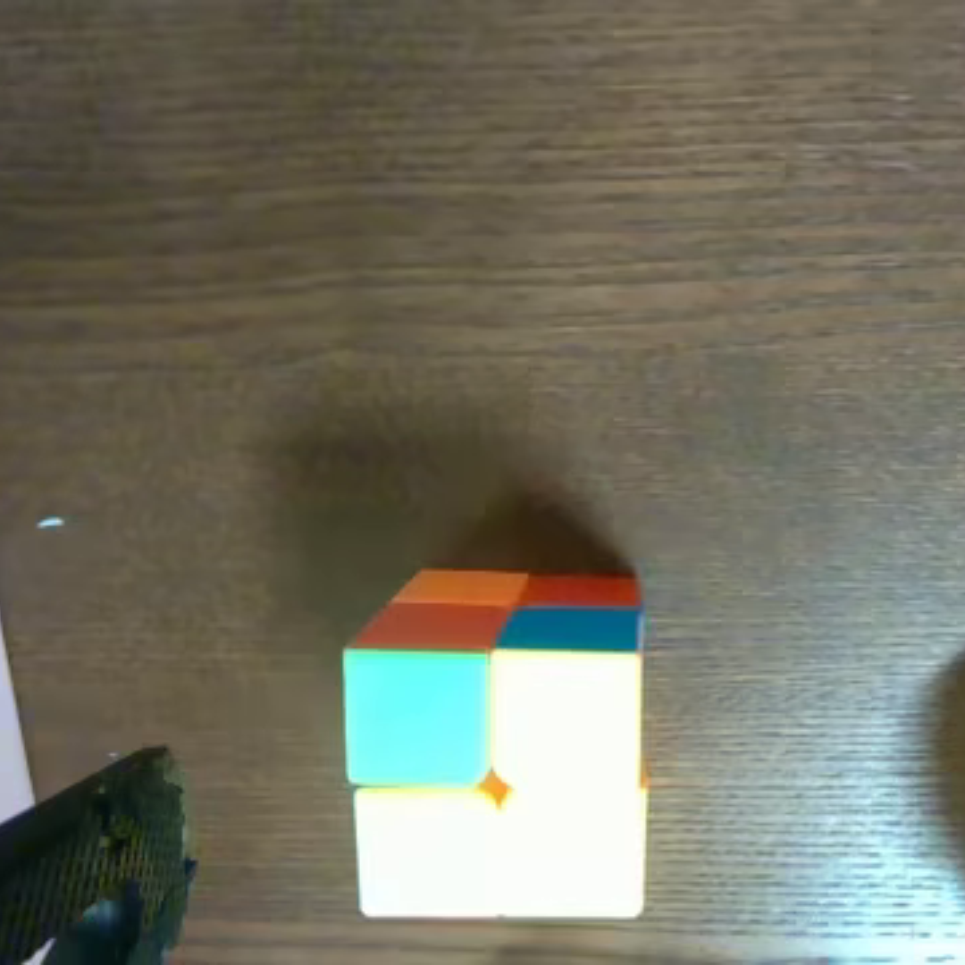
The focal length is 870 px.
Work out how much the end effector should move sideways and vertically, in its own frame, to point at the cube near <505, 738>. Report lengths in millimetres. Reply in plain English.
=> The sideways and vertical offset from the gripper's axis to the cube near <505, 738> is 17 millimetres to the left and 29 millimetres down.
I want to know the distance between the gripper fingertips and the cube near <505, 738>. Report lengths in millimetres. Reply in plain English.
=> Distance from the claw tips to the cube near <505, 738> is estimated at 54 millimetres.
